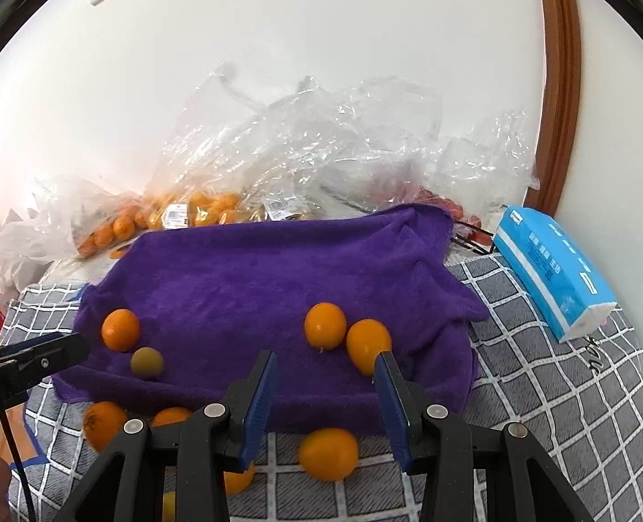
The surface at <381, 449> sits 14 cm from the camera.
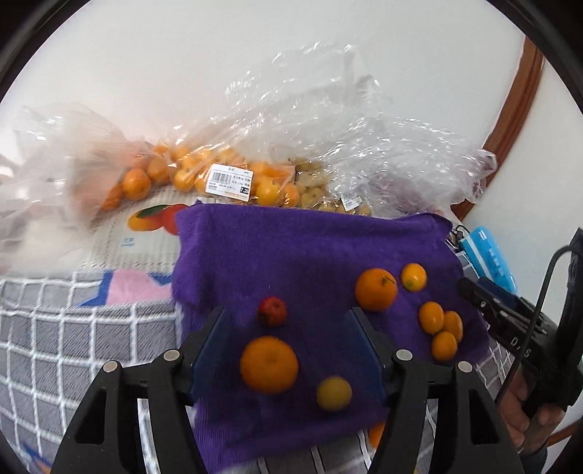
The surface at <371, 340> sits 8 cm from the camera.
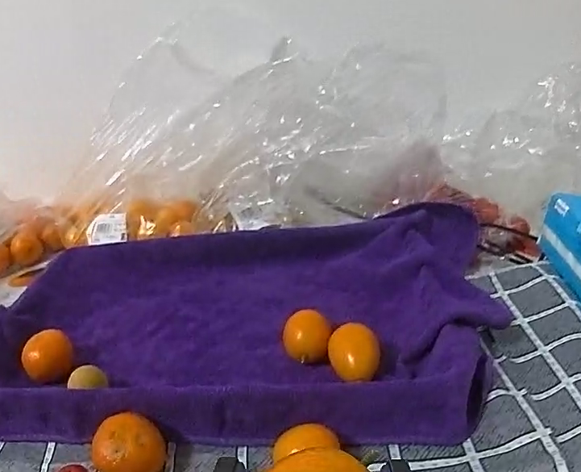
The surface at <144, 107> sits 50 cm from the camera.
